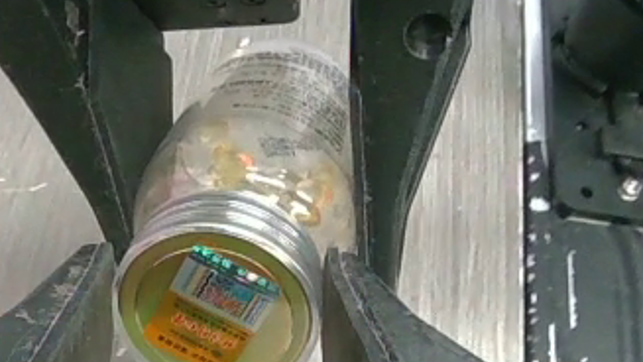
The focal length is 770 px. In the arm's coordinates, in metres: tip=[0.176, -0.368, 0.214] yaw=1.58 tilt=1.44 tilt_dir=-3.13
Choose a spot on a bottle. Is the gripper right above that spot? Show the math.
Bottle: at (246, 189)
Where the gripper would land: (211, 265)
Offset right in the picture ≈ 0.007 m
Offset up in the picture ≈ 0.013 m
Picture right, in the arm's axes = (cos(yaw), sin(yaw)) = (cos(1.58), sin(1.58)) = (-0.009, 1.000)
Picture up, in the arm's axes = (-sin(yaw), cos(yaw)) = (-1.000, -0.009)
Move = offset right × picture right + offset up × picture up = 0.007 × (-0.009, 1.000) + 0.013 × (-1.000, -0.009) = (-0.013, 0.007) m
Goal = tip + move = (0.176, -0.368) + (-0.013, 0.007) = (0.163, -0.361) m
Length of the move = √((-0.013)² + 0.007²) = 0.015 m
Lined up (within 0.02 m)? 0.015 < 0.02, so yes
